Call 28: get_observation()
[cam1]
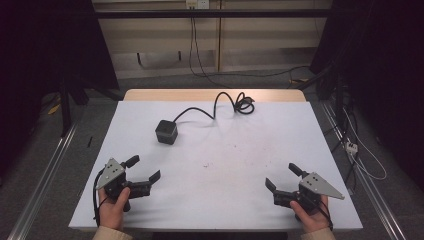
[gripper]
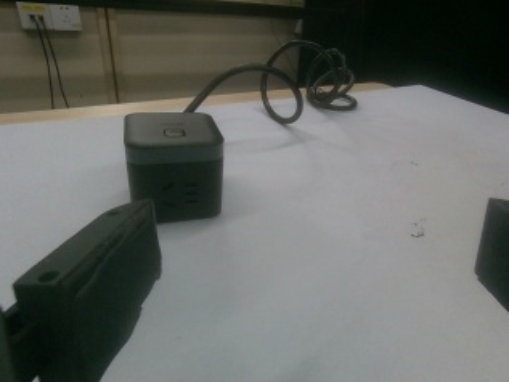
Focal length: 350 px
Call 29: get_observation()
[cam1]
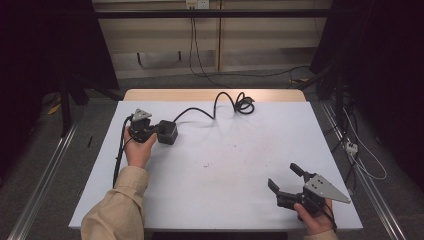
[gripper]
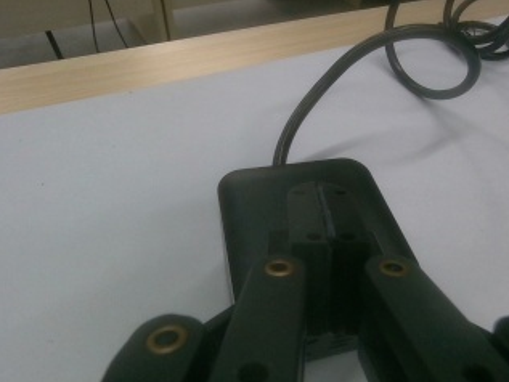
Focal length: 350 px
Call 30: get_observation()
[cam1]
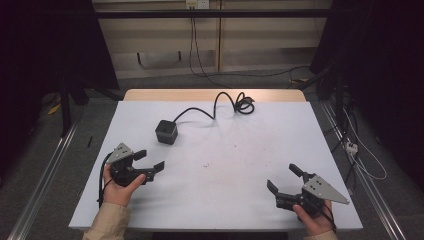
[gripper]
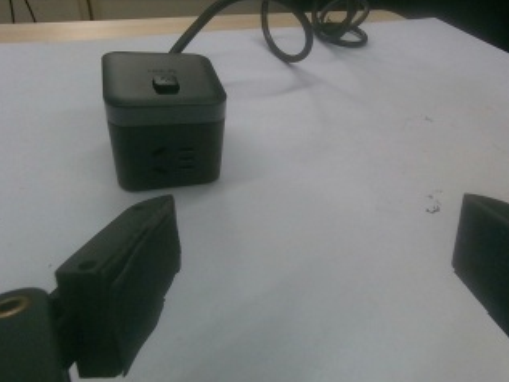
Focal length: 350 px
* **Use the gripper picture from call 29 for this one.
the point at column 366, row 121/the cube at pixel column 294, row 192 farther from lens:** the point at column 366, row 121
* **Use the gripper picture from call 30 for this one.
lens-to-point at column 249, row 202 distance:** 0.212 metres
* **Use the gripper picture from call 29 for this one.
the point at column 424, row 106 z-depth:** 0.255 metres
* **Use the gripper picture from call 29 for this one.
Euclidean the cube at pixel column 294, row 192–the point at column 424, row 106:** 0.204 metres
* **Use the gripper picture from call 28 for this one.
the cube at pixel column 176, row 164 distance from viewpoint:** 0.220 metres
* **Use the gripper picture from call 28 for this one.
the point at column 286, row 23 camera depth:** 1.680 metres
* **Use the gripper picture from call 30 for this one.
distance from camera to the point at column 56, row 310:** 0.067 metres
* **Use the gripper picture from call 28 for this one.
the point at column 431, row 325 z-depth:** 0.182 metres
